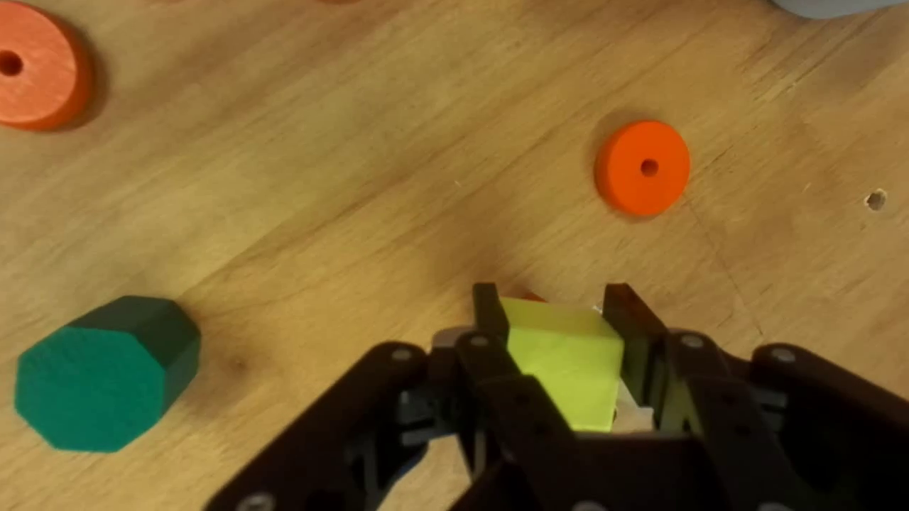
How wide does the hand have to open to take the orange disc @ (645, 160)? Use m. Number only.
0.037
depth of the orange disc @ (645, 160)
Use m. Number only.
0.205
